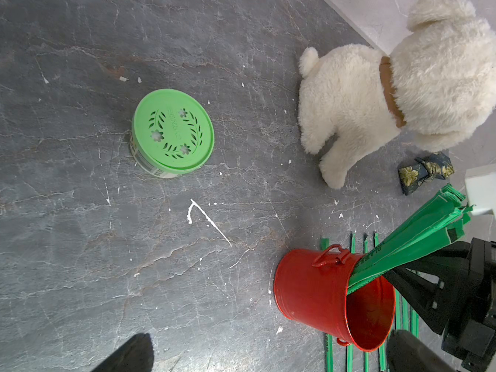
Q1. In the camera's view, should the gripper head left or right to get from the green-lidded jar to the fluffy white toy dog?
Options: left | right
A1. right

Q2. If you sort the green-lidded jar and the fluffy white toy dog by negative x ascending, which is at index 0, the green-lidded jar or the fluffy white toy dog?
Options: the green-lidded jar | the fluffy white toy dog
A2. the fluffy white toy dog

